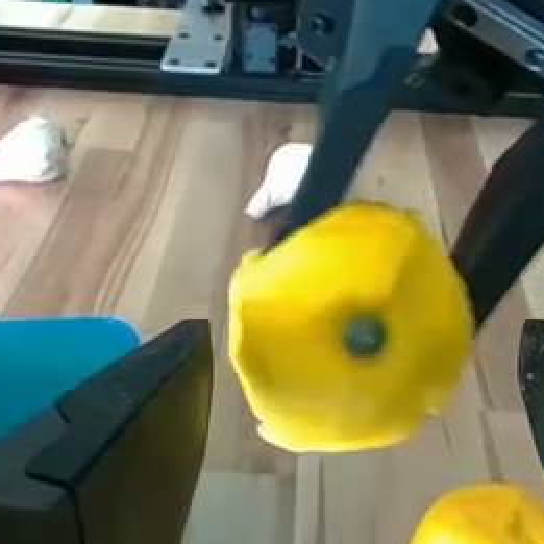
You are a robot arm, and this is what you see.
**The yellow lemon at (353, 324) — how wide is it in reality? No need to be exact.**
4cm wide.

